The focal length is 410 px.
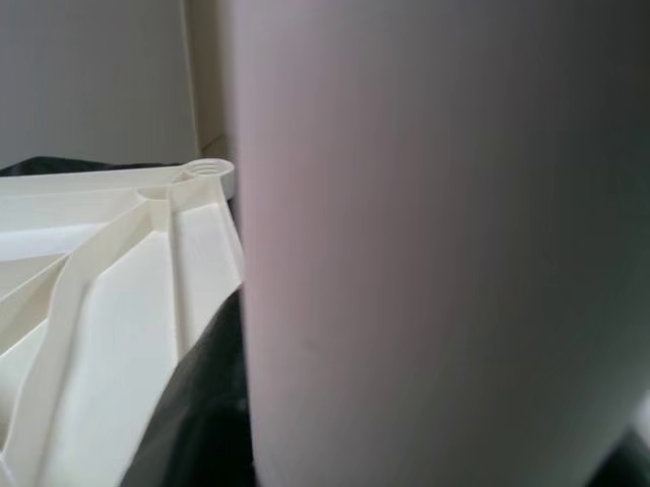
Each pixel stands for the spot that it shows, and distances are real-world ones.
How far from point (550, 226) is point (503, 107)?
1.4 cm

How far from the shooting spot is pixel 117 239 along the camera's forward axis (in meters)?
0.378

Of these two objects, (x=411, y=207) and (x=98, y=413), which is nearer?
(x=411, y=207)

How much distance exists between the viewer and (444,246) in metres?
0.046

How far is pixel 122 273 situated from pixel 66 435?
0.154 metres

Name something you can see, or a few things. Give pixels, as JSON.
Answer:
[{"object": "corner socket", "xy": [208, 169]}]

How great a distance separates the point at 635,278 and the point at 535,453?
0.025 metres

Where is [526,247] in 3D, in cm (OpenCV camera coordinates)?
(2.2, 0.1, 4.5)

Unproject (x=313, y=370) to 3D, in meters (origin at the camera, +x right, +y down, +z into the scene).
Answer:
(-0.001, 0.016, 0.050)

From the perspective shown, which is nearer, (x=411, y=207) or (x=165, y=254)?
(x=411, y=207)

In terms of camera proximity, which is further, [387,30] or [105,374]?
[105,374]

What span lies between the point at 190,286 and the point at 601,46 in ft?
1.001

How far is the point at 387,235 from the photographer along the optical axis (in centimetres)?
4.9

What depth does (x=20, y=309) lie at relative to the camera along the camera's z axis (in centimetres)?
28.2

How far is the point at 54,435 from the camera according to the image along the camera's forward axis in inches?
7.98

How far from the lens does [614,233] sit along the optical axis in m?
0.045

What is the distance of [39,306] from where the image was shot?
0.288 metres

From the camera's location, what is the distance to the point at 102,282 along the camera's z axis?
1.061ft
